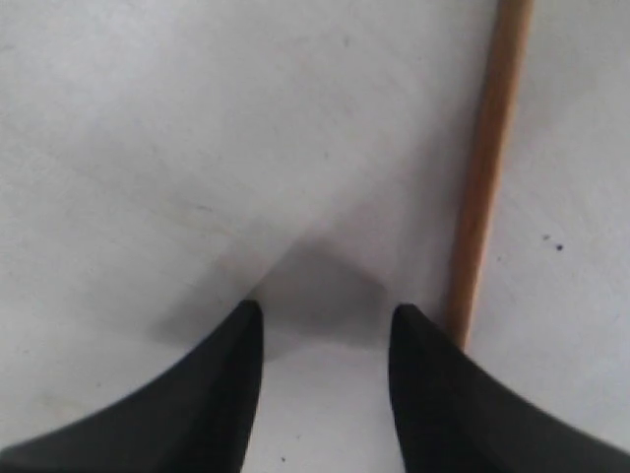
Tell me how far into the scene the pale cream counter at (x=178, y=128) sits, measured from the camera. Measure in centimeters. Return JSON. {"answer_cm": 10.2}
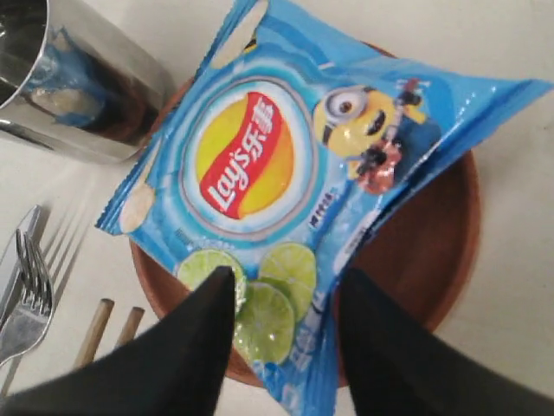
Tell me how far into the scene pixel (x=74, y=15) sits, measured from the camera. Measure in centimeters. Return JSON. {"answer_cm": 15.6}
